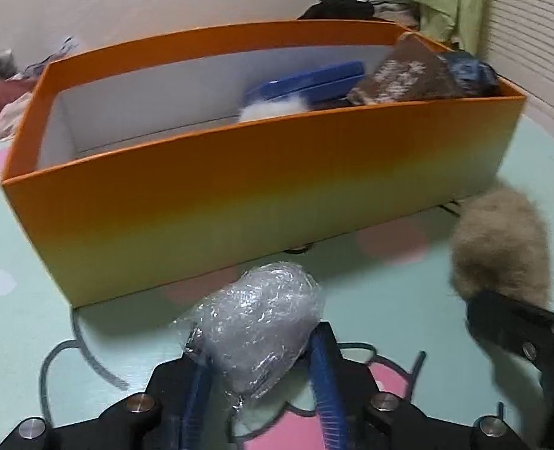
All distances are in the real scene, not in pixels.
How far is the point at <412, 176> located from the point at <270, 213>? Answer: 71 mm
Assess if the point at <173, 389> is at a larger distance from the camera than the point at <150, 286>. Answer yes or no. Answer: no
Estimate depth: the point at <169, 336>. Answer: 131 mm
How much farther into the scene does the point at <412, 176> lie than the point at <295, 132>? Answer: 43 mm
